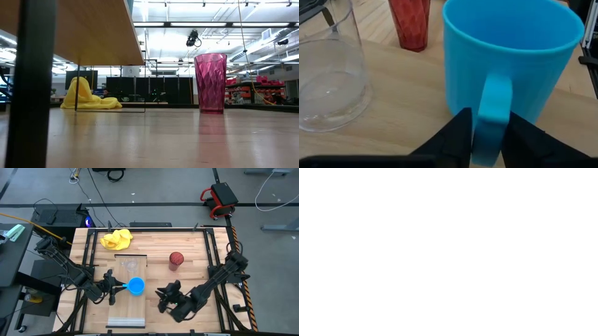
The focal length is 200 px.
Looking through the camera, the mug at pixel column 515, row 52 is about nine centimetres away.
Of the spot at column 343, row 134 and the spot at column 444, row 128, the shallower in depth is the spot at column 444, row 128.
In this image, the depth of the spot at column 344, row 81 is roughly sixteen centimetres.
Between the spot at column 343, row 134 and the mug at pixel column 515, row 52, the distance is fifteen centimetres.
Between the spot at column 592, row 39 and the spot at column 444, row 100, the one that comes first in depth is the spot at column 444, row 100.
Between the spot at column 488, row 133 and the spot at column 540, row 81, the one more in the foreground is the spot at column 488, row 133.
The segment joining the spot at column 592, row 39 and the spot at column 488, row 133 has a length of seventy-three centimetres.
